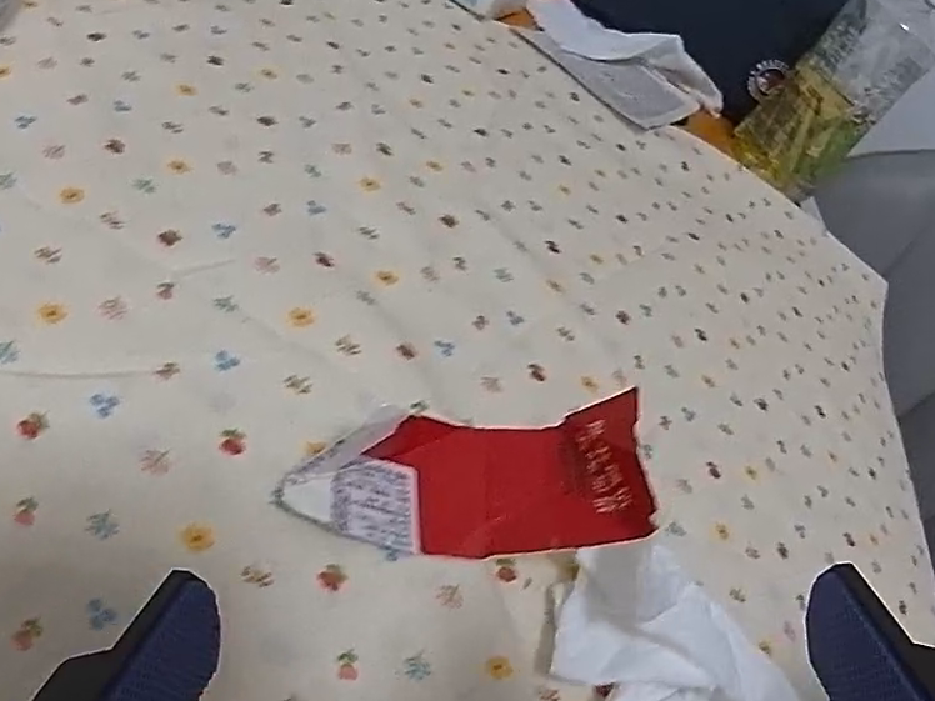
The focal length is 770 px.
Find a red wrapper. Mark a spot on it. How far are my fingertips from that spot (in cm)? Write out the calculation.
Where the fingertips would meet: at (506, 565), depth: about 13.1 cm
Red wrapper: at (498, 484), depth: about 23.4 cm
Ahead = object depth - fingertip depth = 23.4 - 13.1 = 10.3 cm
Right of the fingertips: about -0.3 cm
Down from the fingertips: about 0.2 cm
Distance = sqrt(ahead^2 + right^2 + down^2) = sqrt(10.3^2 + (-0.3)^2 + 0.2^2) = 10.3 cm
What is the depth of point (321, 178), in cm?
29.5
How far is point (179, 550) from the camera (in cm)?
17.6
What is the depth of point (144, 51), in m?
0.29
